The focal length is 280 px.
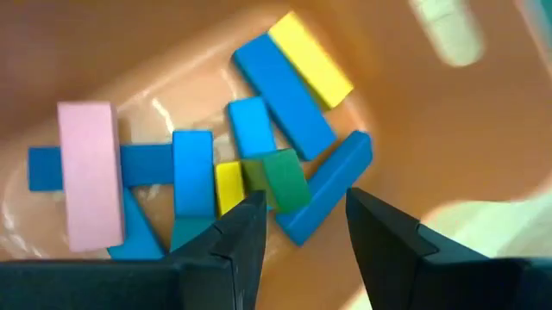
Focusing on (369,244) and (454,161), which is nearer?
(369,244)

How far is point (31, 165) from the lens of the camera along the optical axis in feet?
0.479

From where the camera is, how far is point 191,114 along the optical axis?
0.183m

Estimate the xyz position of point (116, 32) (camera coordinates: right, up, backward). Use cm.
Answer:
(-7.6, 5.9, -13.0)

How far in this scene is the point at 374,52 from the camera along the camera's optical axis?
19.0 cm

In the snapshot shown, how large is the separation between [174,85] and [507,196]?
0.642 ft

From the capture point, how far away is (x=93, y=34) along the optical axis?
4.82 inches

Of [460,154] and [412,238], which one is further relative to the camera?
[460,154]

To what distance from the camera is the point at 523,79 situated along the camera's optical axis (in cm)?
13.5

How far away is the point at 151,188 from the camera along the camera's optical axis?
174mm

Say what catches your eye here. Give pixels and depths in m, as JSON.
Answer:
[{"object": "blocks", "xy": [258, 164], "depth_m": 0.137}]

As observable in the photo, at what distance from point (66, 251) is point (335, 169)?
170 millimetres

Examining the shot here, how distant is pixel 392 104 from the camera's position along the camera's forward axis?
204 millimetres

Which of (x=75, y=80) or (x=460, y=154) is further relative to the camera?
(x=460, y=154)

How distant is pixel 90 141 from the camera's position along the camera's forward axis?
140 mm

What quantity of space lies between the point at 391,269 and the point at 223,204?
0.369 feet

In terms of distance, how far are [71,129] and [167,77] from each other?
6.4cm

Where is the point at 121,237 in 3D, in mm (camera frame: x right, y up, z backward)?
(-82, -41, -145)
